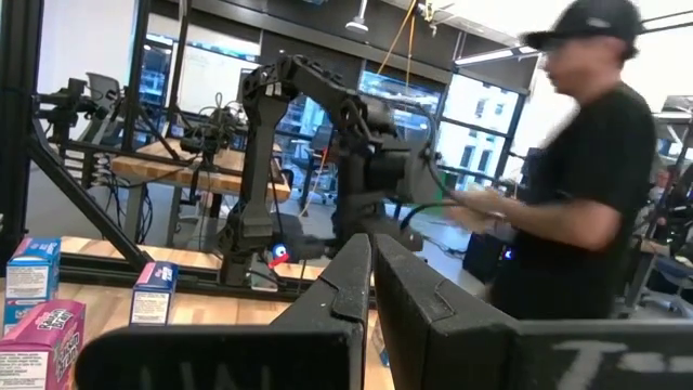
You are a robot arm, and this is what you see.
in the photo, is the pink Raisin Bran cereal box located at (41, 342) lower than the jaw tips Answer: Yes.
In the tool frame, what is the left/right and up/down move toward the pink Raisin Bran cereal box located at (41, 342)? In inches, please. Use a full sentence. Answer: It's 10.7 in left and 6.8 in down in the gripper's frame.
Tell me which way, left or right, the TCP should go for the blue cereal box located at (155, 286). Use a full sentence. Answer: For alignment with the blue cereal box located at (155, 286), the direction of travel is left.
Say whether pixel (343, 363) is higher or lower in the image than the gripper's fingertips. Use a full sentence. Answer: In the image, pixel (343, 363) appears lower than the gripper's fingertips.
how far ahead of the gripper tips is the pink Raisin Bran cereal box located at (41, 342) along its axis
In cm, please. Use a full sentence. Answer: Only counting the approach direction, the pink Raisin Bran cereal box located at (41, 342) is forward of the fingertip plane by 14.1 cm.
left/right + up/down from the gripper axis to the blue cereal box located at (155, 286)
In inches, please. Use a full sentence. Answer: It's 9.6 in left and 8.0 in down in the gripper's frame.
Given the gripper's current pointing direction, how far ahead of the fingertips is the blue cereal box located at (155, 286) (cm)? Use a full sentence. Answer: The blue cereal box located at (155, 286) lies ahead of the gripper tips, along the gripper axis, by 26.6 cm.
